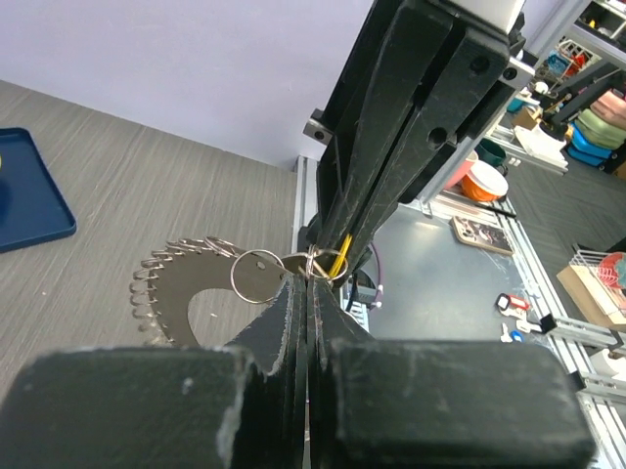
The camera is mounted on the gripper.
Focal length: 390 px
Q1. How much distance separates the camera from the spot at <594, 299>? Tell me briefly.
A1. It's roughly 85.4 in from the lens.

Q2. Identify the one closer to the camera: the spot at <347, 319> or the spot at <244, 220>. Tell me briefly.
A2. Going with the spot at <347, 319>.

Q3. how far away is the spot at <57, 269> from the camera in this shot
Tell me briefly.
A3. I'd estimate 18.0 in.

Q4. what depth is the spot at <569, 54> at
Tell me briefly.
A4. The depth is 151.4 in.

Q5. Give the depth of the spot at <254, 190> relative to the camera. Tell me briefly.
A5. The depth is 27.0 in.

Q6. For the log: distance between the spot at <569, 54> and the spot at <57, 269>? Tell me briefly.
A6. It's about 190.7 in.

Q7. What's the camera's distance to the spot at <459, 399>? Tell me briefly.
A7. Close to 1.2 in.

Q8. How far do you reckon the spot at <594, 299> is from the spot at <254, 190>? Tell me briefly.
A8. I'd say 90.8 in.

